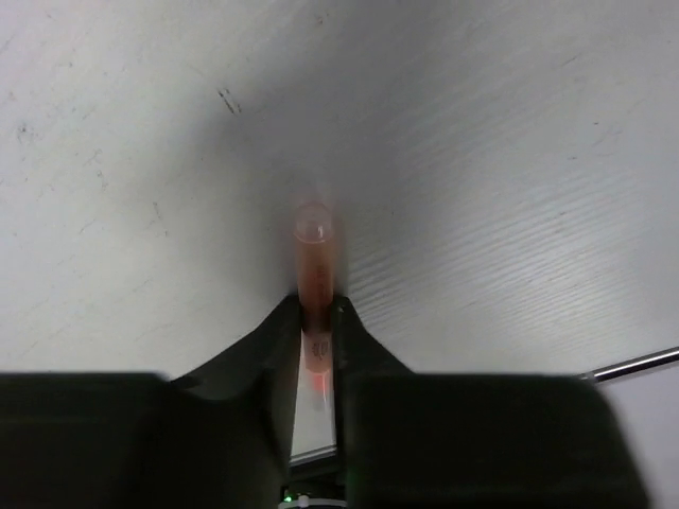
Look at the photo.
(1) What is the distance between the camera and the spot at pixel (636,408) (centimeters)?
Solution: 23.4 cm
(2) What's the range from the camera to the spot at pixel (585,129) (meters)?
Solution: 0.101 m
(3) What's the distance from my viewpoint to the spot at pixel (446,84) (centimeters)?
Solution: 9.1 cm
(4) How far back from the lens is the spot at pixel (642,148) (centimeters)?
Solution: 10.6 cm
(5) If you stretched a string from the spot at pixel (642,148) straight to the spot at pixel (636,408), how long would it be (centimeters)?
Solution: 19.5 cm
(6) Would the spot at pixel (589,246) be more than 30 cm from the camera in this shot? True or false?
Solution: false
